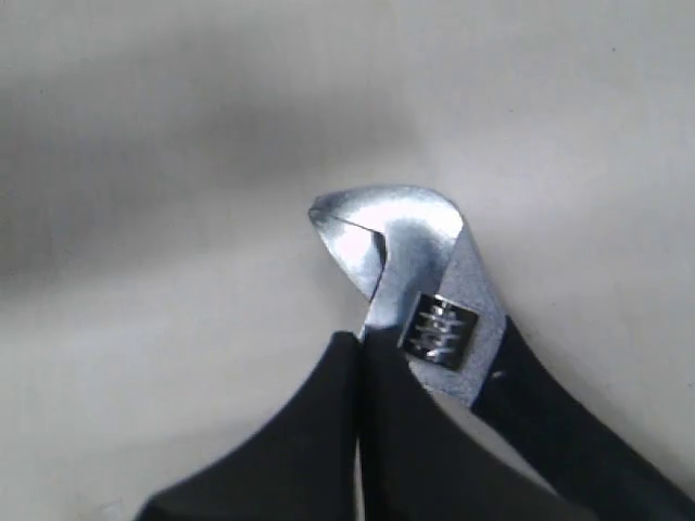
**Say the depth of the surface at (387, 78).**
The depth is 146 mm.

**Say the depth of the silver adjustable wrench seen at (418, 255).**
The depth is 132 mm.

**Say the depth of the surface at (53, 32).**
The depth is 163 mm.

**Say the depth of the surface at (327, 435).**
The depth is 74 mm.

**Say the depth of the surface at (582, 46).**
The depth is 139 mm.

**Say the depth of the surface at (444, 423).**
The depth is 79 mm.

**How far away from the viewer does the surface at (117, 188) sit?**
Around 157 mm.

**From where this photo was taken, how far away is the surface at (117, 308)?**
I'd say 155 mm.

